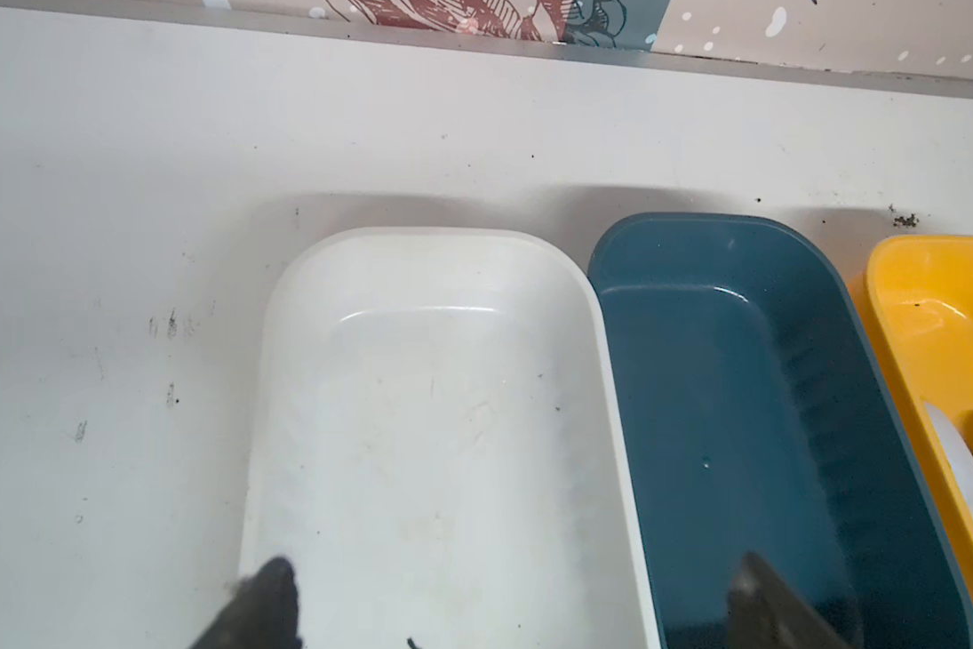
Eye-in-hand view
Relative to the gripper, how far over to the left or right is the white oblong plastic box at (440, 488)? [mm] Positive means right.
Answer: -36
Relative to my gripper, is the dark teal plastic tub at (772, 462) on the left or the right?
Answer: right
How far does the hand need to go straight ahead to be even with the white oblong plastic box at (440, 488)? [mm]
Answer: 162
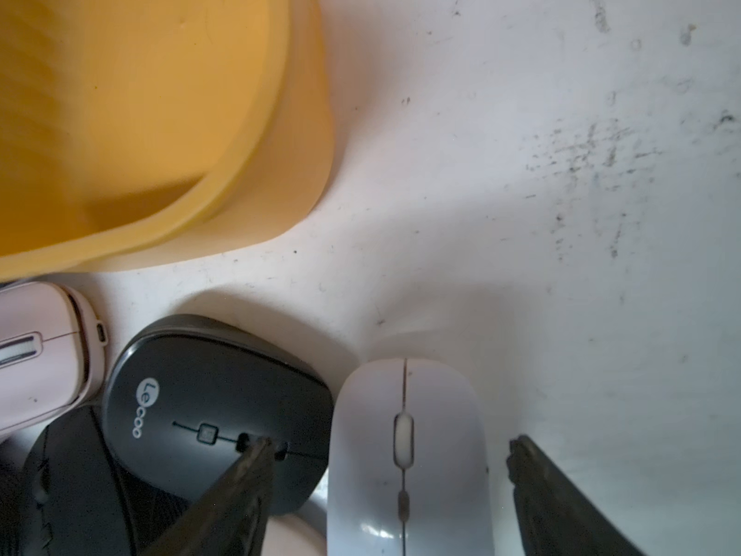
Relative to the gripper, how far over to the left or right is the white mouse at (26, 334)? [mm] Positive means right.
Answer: -154
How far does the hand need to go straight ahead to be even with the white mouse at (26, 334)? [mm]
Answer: 41
